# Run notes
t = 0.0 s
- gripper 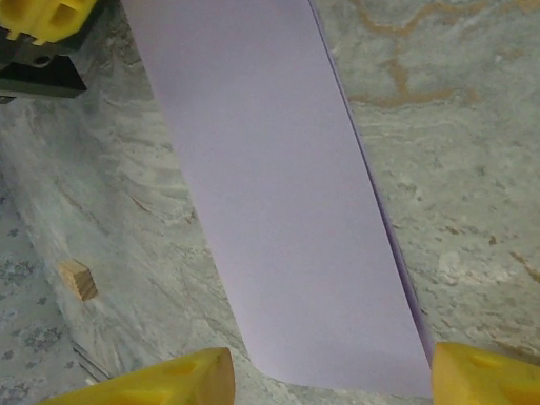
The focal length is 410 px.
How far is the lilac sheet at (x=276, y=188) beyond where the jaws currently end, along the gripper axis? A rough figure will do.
6 cm
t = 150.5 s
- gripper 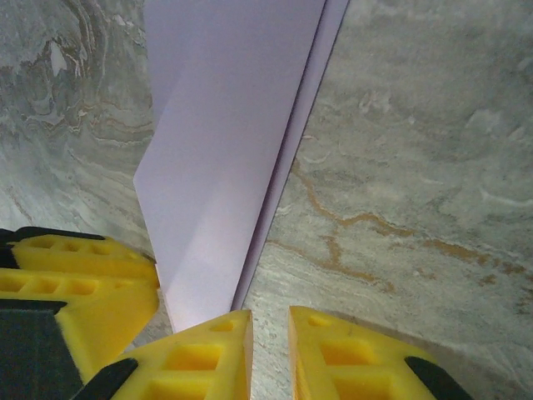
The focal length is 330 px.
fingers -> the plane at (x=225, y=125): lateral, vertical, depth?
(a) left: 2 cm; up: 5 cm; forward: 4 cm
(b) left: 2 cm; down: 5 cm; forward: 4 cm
a
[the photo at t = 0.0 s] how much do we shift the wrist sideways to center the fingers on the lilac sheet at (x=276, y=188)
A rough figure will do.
left: 2 cm
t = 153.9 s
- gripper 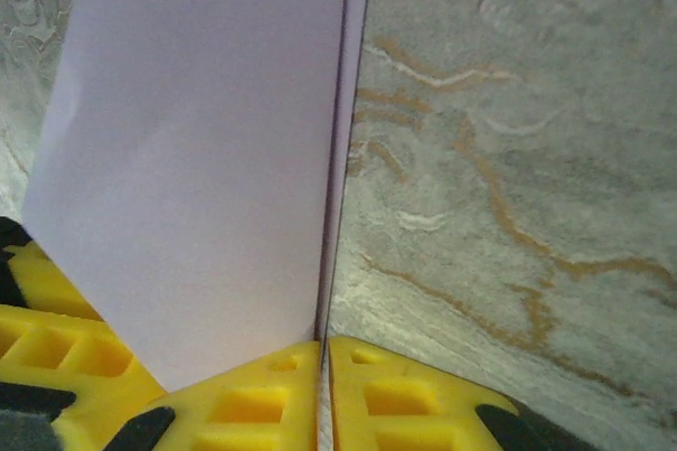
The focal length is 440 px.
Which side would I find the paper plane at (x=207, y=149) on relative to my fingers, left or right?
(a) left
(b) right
a
